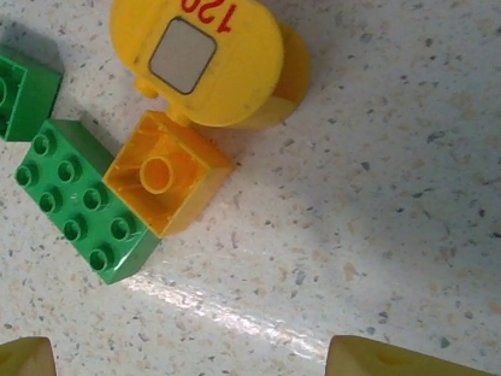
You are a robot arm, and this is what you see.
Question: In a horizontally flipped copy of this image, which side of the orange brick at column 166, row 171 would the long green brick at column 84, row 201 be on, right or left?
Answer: Right.

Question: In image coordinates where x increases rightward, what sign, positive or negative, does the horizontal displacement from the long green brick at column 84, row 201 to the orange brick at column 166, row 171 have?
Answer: Positive.

